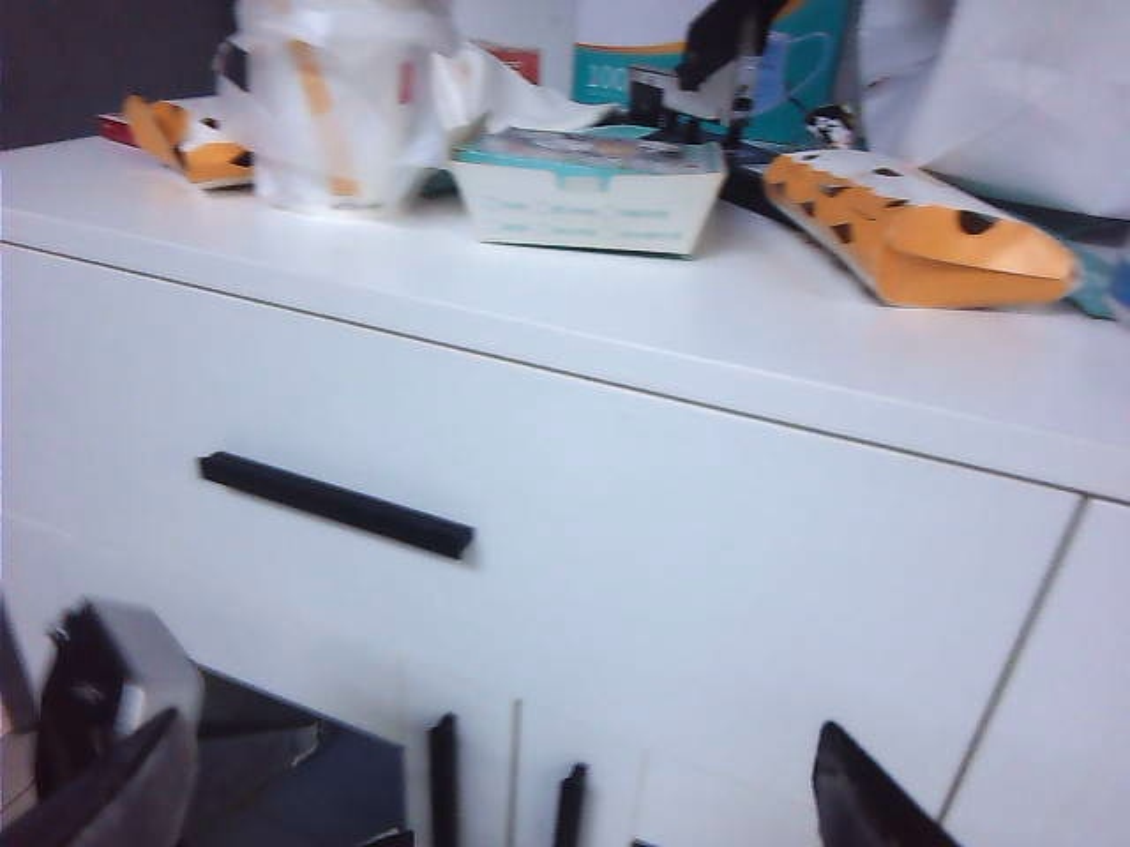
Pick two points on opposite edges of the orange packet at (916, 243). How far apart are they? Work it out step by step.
Actual size ≈ 15.5 cm
Endpoints: (767, 170), (1039, 304)
Size in pixels = √((1039 − 767)² + (304 − 170)²) = 303 px
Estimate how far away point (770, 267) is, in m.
0.386
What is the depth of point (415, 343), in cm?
33.4
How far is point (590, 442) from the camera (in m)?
0.323
